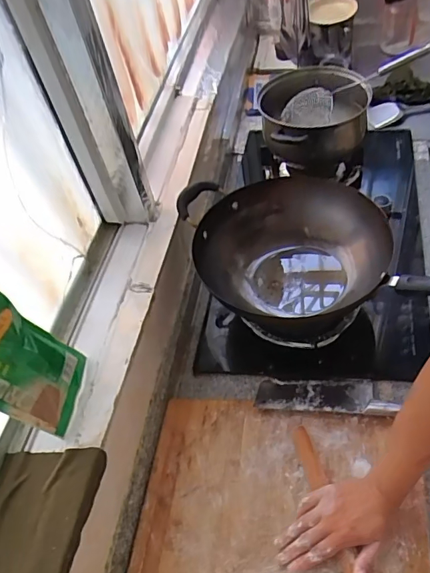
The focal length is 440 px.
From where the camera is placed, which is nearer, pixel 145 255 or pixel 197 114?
pixel 145 255

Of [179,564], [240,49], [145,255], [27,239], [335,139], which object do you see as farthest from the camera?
[240,49]

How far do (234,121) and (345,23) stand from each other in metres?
0.40

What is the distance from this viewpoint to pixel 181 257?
0.88 metres

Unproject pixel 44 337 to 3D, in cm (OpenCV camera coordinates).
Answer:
(-20.2, 7.2, 58.9)

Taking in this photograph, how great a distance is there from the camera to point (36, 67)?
0.67 meters

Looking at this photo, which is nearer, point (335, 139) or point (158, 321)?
point (158, 321)

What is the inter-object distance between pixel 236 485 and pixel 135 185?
1.640 feet

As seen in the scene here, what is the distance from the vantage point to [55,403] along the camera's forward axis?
0.56m

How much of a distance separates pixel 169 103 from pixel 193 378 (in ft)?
2.04

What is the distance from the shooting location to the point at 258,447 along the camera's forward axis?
0.61m

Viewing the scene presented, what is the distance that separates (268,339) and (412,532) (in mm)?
380

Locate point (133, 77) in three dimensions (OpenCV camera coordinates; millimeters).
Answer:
(-133, -370, 952)

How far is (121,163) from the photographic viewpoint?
756 millimetres

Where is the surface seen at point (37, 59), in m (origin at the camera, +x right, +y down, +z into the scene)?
(-0.207, -0.269, 0.670)

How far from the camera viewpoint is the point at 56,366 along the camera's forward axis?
0.60 meters

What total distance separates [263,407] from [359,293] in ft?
0.79

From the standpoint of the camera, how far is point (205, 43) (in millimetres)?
1292

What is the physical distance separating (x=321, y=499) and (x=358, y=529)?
5.8 centimetres

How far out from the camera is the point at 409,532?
0.49 metres

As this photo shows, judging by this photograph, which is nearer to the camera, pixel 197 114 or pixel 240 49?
pixel 197 114

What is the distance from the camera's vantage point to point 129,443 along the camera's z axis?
0.64 metres

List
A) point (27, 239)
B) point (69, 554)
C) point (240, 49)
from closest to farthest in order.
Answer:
1. point (69, 554)
2. point (27, 239)
3. point (240, 49)
